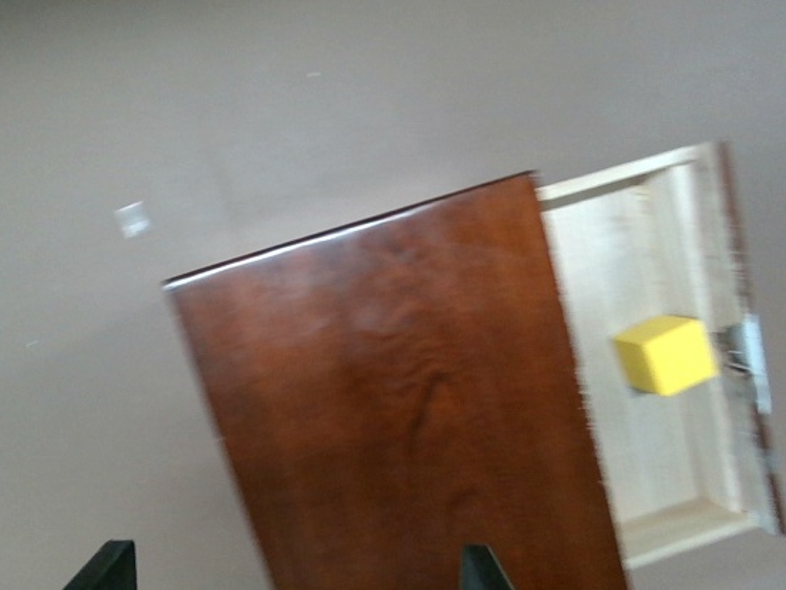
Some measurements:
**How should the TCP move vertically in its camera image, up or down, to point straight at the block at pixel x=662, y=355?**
Move the hand up.

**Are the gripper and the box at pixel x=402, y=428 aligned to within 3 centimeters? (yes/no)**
No.

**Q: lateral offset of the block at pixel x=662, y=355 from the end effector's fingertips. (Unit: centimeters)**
Just about 27.3 centimeters right.

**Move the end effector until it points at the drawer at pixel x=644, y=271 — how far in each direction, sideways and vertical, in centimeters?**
Move 27.7 centimeters right and 10.1 centimeters up to align with the drawer at pixel x=644, y=271.

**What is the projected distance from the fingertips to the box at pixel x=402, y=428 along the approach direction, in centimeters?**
Estimated 21.9 centimeters.

